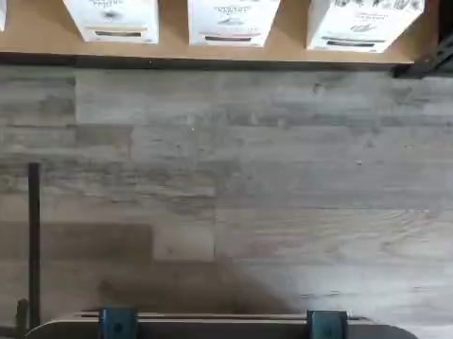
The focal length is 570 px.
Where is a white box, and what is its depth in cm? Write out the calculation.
Location: (356, 25)
Edges: (308, 26), (408, 26)
Apparent size = 408 − 308 = 100 px
Physical size ≈ 14.6 cm
Depth = focal length × physical size / apparent size = 570 × 14.6 / 100 = 83.2 cm
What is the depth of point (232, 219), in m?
1.00
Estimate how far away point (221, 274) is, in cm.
99.8
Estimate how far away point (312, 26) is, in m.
0.87
